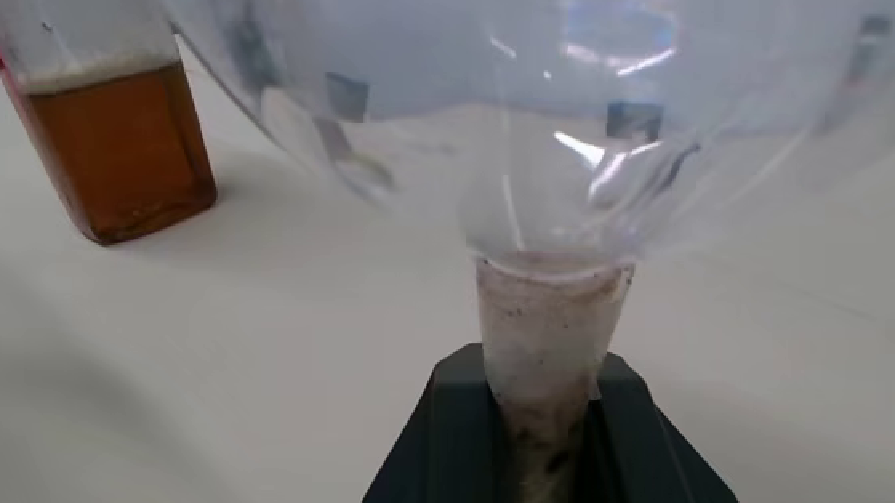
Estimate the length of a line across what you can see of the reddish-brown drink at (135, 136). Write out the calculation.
Physical size ≈ 6.2 cm
Edges: (43, 164), (197, 118)
Apparent size = √((197 − 43)² + (164 − 118)²) = 161 px
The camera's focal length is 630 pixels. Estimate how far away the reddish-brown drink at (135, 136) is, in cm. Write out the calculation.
Distance from the camera = focal length × physical size / apparent size = 630 × 6.2 / 161 = 24.3 cm
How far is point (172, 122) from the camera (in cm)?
26.4
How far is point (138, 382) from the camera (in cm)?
18.6
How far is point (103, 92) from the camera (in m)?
0.242
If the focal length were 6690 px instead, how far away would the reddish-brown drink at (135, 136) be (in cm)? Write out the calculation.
Distance from the camera = focal length × physical size / apparent size = 6690 × 6.2 / 161 = 257.6 cm
